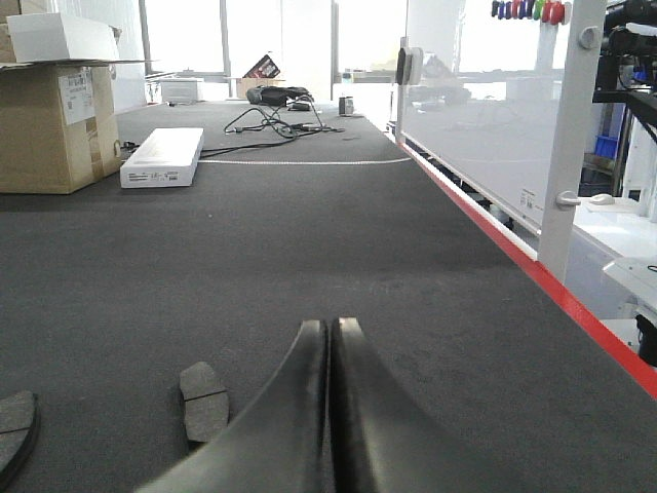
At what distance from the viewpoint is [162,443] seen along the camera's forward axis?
375 mm

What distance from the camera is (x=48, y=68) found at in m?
0.951

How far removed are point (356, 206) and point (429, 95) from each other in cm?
59.1

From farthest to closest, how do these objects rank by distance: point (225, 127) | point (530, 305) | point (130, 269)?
point (225, 127)
point (130, 269)
point (530, 305)

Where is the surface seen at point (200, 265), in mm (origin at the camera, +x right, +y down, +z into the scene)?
(-173, 48, 691)

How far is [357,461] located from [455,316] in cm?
50.8

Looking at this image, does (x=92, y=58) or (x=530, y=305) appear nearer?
(x=530, y=305)

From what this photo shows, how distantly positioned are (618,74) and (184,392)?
1.324 metres

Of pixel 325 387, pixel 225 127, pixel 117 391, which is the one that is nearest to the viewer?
pixel 325 387

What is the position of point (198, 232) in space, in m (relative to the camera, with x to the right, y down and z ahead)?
(-0.209, 0.004, 0.819)

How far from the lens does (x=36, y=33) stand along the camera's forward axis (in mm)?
894

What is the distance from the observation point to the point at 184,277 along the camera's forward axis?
654 millimetres

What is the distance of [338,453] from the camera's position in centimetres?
8.6

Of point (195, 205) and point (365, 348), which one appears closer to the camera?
point (365, 348)

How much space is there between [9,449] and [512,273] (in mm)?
567

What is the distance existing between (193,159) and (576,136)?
0.823 m

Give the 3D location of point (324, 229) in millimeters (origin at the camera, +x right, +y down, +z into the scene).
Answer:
(-5, -1, 842)

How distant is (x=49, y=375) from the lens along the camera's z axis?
0.453m

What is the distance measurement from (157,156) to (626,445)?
105.9cm

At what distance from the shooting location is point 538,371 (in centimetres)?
46.2

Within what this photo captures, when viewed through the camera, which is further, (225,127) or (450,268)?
(225,127)

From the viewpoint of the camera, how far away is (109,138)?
1.194m

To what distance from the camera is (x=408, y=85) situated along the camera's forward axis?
67.40 inches
